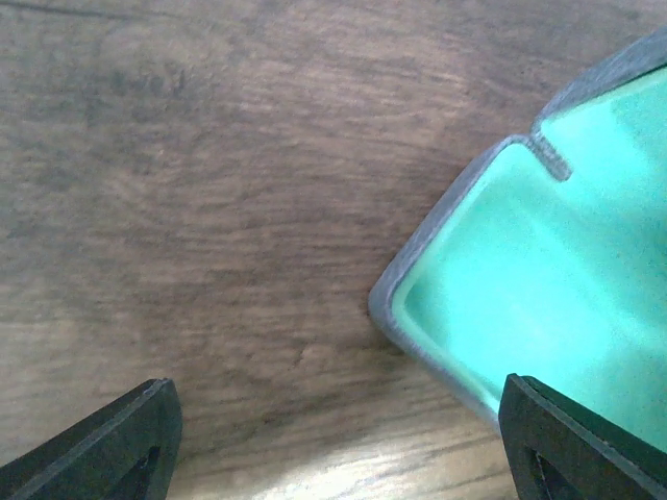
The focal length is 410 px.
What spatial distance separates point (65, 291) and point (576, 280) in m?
0.14

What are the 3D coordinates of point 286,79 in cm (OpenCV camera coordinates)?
(-1.4, -4.8, 11.3)

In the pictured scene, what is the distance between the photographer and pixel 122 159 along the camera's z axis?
0.10m

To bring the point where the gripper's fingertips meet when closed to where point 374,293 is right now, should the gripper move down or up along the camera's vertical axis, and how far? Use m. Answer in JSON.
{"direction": "up", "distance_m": 0.024}

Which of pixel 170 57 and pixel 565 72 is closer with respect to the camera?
pixel 170 57

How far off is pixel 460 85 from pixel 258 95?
63mm

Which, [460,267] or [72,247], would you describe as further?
[460,267]

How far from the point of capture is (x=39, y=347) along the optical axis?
3.63 inches

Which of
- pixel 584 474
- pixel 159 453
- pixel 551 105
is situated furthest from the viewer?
pixel 551 105

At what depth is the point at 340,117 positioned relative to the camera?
0.12 m

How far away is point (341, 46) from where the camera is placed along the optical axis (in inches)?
4.66

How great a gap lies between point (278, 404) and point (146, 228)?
5.6 cm

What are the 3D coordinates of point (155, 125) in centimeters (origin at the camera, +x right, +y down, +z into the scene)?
(-4.6, -3.3, 10.3)

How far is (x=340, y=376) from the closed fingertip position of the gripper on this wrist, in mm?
16

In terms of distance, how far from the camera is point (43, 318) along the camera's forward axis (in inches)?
3.66

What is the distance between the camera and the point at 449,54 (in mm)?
128

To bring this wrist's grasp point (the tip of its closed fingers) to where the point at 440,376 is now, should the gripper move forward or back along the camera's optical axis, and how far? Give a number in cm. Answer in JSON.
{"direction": "forward", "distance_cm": 1.9}

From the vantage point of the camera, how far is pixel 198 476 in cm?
9.9

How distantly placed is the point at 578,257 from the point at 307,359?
0.301 ft

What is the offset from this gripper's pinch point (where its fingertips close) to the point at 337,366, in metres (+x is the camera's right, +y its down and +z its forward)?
(-0.001, -0.004, 0.016)

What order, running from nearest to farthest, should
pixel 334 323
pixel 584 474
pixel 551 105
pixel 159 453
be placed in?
pixel 584 474
pixel 159 453
pixel 334 323
pixel 551 105

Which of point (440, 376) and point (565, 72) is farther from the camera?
point (565, 72)

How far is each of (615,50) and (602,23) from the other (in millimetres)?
11

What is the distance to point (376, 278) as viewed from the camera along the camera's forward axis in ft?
0.38

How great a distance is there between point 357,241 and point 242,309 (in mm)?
37

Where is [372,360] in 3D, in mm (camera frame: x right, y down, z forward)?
(10, 30, 113)

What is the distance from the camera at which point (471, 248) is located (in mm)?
119
